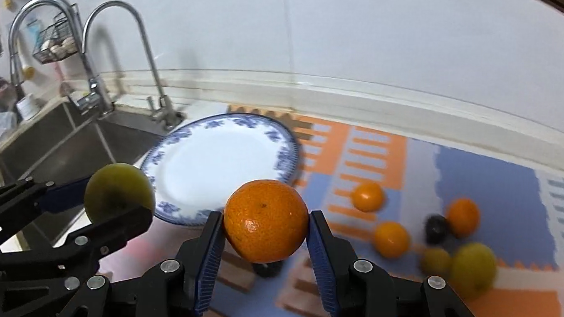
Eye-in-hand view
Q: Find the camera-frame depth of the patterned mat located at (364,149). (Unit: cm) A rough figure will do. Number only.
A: 32
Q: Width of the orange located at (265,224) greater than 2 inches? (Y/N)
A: N
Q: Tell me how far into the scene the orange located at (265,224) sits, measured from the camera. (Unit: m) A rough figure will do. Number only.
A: 0.10
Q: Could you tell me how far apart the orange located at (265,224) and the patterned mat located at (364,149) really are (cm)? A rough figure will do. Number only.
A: 26
